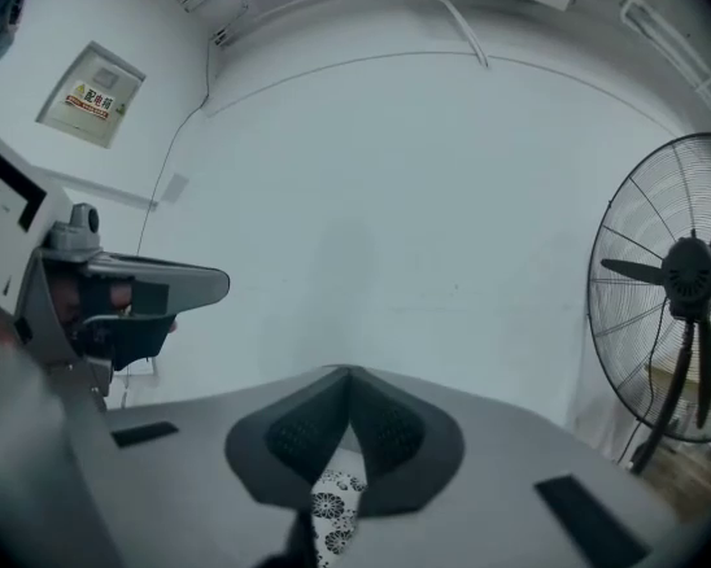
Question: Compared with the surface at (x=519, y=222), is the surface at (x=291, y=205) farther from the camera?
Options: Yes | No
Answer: Yes

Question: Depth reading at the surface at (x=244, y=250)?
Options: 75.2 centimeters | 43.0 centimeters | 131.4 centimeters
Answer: 75.2 centimeters

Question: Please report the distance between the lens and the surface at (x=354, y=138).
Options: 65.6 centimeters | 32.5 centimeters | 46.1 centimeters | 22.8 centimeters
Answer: 65.6 centimeters

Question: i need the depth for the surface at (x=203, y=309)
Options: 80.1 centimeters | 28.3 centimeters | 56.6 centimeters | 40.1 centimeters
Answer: 80.1 centimeters

